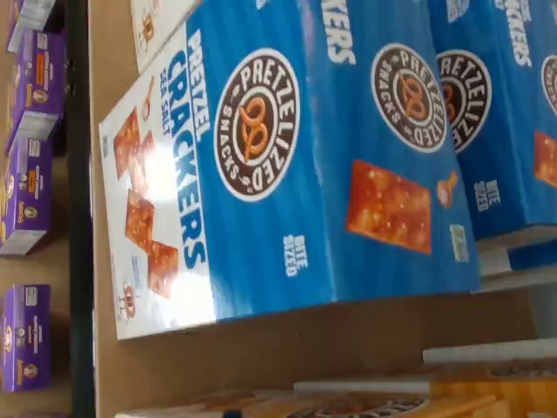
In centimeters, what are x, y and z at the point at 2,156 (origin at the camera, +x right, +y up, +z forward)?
(-49.4, 10.8, 92.0)

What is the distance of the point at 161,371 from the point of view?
1.083ft

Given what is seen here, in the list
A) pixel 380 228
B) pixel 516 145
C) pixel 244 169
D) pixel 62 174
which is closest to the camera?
pixel 380 228

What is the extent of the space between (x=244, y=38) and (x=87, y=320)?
0.729 ft

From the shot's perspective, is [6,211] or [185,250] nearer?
[185,250]

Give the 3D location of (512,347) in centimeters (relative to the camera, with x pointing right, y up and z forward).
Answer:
(16.3, -9.3, 38.2)

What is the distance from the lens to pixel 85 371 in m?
0.34

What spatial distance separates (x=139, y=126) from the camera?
28.5 centimetres

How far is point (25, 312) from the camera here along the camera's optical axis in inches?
27.53

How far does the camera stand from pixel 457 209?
0.19 metres

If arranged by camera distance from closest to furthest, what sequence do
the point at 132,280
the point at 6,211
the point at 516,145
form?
the point at 516,145, the point at 132,280, the point at 6,211

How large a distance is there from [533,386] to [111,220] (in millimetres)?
246

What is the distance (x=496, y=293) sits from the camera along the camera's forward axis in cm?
54.7

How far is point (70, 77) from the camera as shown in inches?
15.81

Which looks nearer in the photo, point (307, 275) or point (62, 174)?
point (307, 275)

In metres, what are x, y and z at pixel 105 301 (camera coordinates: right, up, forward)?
(-0.111, -0.051, 0.324)

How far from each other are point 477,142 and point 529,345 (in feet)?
0.63

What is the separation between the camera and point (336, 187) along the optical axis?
0.16 meters

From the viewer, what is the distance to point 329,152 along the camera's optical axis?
0.17 metres

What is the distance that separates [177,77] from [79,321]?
0.19m

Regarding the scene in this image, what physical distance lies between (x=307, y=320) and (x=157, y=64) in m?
0.22

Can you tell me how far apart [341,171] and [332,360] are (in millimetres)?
271

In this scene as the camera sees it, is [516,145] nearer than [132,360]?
Yes
